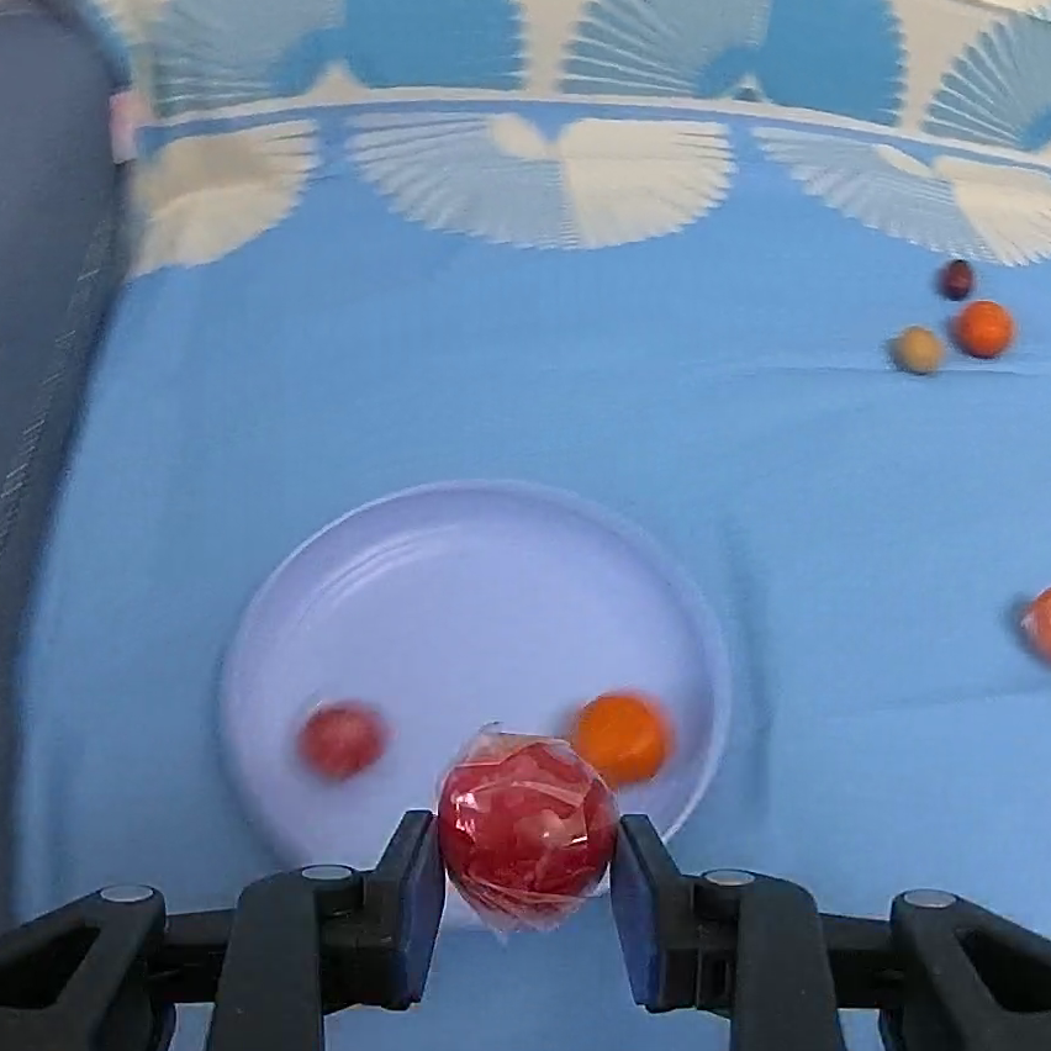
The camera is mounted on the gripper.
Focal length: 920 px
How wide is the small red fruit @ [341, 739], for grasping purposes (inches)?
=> Something like 1.4 in.
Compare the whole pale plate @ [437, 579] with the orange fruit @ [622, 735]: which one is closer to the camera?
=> The orange fruit is the nearer one.
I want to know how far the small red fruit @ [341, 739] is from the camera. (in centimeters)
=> The camera is 34.0 cm from the small red fruit @ [341, 739].
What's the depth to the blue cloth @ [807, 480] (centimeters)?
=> 44.6 cm, roughly.
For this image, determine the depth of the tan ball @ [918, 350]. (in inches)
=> Estimated at 18.9 in.
